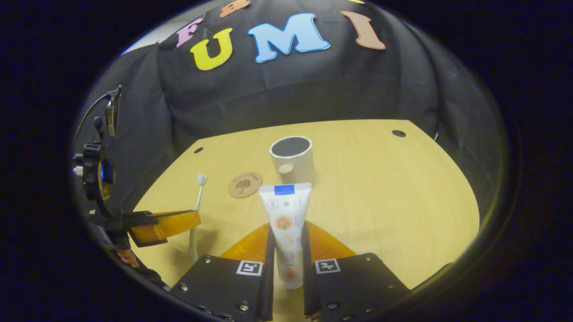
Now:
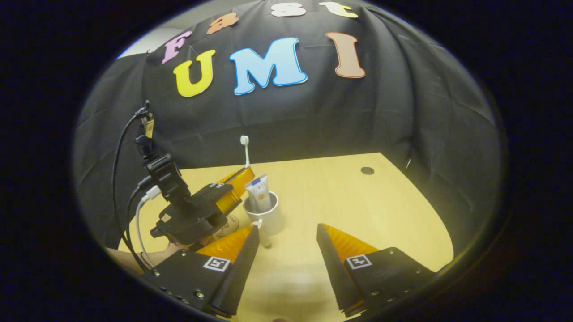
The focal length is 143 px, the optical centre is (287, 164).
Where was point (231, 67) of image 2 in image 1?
[250, 40]
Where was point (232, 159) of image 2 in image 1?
[256, 122]
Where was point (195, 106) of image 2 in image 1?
[216, 77]
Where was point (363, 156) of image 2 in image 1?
[392, 121]
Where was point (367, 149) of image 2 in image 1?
[396, 115]
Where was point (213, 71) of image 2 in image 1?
[232, 45]
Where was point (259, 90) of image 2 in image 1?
[282, 56]
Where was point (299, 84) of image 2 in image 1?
[322, 50]
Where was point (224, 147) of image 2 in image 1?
[247, 112]
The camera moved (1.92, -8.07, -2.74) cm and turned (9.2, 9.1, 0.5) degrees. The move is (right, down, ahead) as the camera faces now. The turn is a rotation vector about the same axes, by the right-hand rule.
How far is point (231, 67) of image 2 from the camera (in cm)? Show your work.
Match in image 1: (250, 40)
Lens distortion: too large to triangulate
Estimated depth ≈ 48.4 cm
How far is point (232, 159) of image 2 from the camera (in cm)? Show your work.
Match in image 1: (256, 122)
Lens distortion: too large to triangulate
Estimated depth ≈ 72.4 cm
